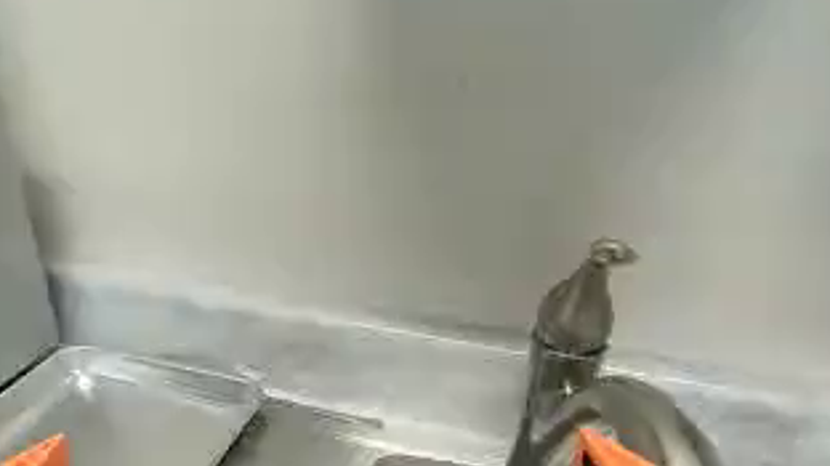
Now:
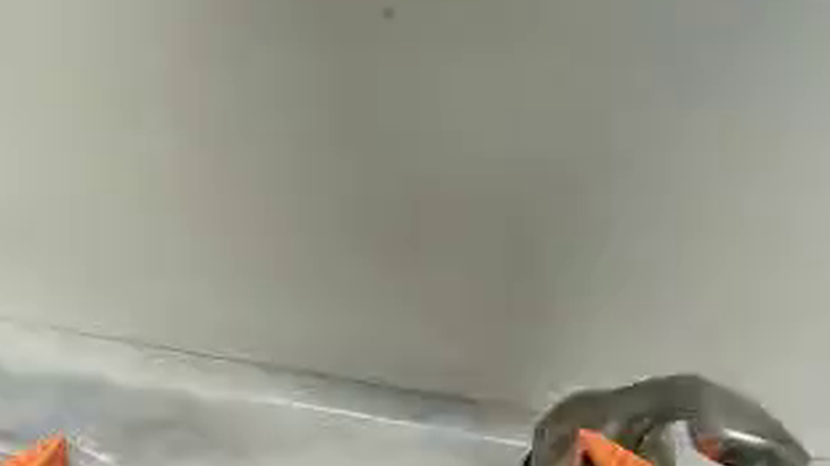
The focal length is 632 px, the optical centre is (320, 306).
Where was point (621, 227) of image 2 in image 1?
[597, 207]
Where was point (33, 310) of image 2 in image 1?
[212, 268]
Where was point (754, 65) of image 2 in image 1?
[664, 111]
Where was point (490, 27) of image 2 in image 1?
[517, 90]
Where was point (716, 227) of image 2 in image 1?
[654, 207]
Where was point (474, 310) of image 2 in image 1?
[508, 264]
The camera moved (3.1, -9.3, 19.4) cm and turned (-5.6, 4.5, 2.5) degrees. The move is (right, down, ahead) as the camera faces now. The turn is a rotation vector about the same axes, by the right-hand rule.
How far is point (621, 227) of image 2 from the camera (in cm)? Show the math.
Same point in image 1: (597, 207)
Lens distortion: small
Without the rotation = (597, 207) rotated by (5.6, -4.5, -2.5) degrees = (539, 136)
Disparity in y = 136 - 227 = -91 px
Pixels from centre = 136 - 306 = -170 px
Depth = (focal length * move down - pixels from centre * move ahead) / disparity = (632 * (-9.3) - (-170) * 19.4) / (-91) = (-5877.6 - (-3298)) / (-91) = -2579.6 / (-91) = 28.3 cm
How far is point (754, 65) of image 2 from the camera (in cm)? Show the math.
Same point in image 1: (664, 111)
Lens distortion: small
Without the rotation = (664, 111) rotated by (5.6, -4.5, -2.5) degrees = (603, 36)
Disparity in x = 603 - 754 = -151 px
Pixels from centre = 603 - 320 = 283 px
Depth = (focal length * move right - pixels from centre * move ahead) / disparity = (632 * 3.1 - 283 * 19.4) / (-151) = (1959.2 - 5490.2) / (-151) = -3531 / (-151) = 23.4 cm
